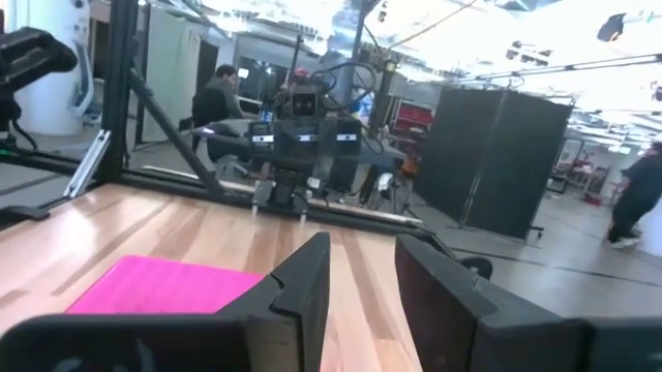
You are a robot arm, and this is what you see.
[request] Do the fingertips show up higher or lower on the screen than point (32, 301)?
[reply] In the picture, the fingertips appear higher than point (32, 301).
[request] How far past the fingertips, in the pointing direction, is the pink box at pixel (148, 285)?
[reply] Roughly 16.0 centimeters.
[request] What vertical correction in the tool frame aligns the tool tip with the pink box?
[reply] Should be 13.5 centimeters down.
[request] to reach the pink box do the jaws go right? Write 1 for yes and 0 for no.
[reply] 0
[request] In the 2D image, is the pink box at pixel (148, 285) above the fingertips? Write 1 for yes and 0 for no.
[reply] 0.
